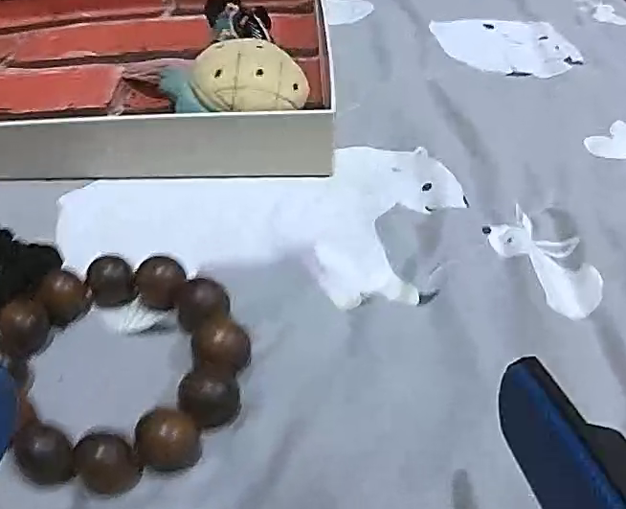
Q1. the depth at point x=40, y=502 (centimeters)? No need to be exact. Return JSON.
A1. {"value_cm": 15}

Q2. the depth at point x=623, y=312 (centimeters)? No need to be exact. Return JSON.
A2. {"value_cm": 21}

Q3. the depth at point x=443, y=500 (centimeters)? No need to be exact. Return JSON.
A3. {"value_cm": 16}

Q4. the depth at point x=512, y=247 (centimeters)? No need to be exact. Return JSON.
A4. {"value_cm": 23}

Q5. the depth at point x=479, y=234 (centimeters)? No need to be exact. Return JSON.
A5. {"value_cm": 24}

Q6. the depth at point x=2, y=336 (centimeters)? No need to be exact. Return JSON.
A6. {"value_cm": 18}

